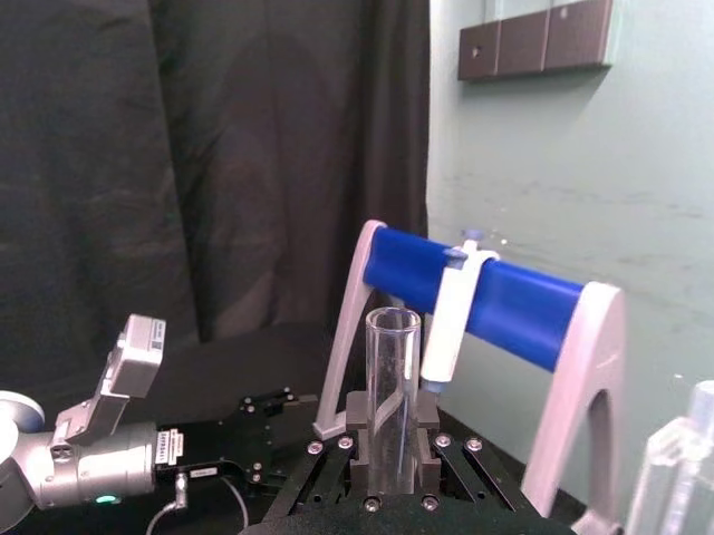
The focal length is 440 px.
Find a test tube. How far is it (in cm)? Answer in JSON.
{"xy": [385, 420], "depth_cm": 14.0}
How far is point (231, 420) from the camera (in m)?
0.406
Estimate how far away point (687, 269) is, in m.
0.603
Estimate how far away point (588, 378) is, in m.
0.311
